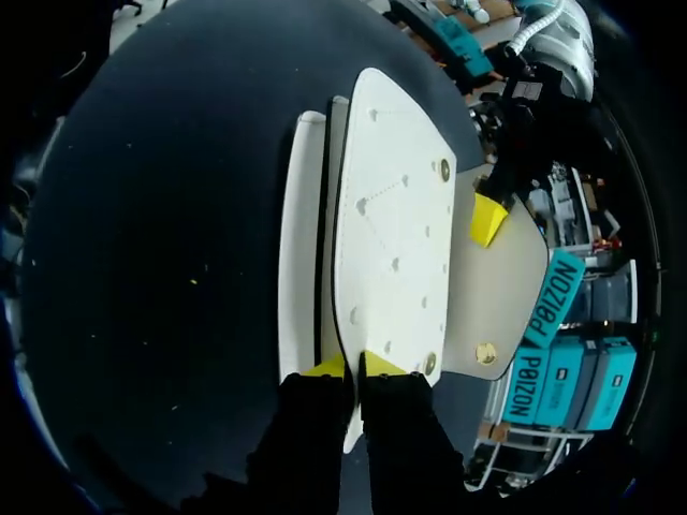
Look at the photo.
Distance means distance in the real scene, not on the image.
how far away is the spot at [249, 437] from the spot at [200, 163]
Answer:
That's roughly 6.8 inches.
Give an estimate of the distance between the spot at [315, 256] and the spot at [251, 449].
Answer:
It's about 5.6 inches.
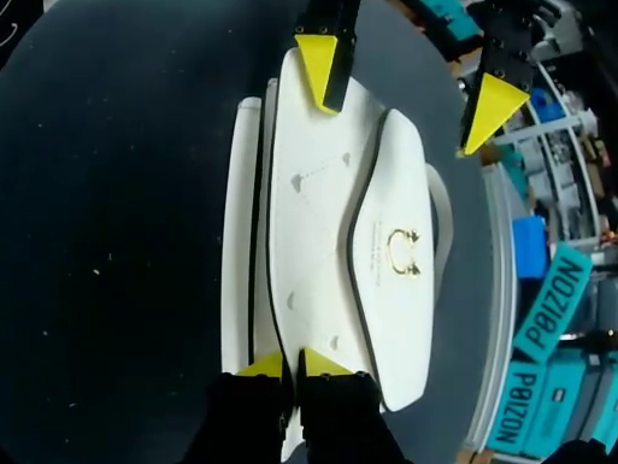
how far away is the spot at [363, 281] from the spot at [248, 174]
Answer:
That's roughly 3.5 inches.
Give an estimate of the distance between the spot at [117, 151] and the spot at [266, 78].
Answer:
It's about 4.6 inches.
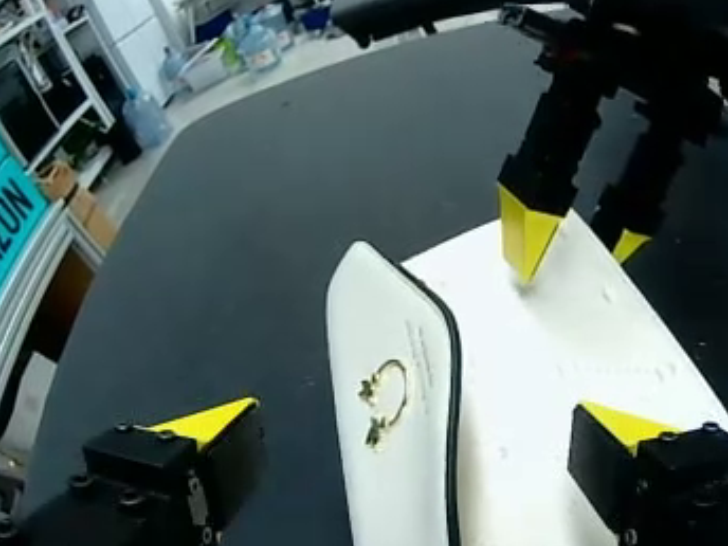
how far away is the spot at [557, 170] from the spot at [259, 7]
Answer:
That's roughly 194.6 inches.
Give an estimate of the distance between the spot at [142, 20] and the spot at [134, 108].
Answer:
It's about 54.3 inches.
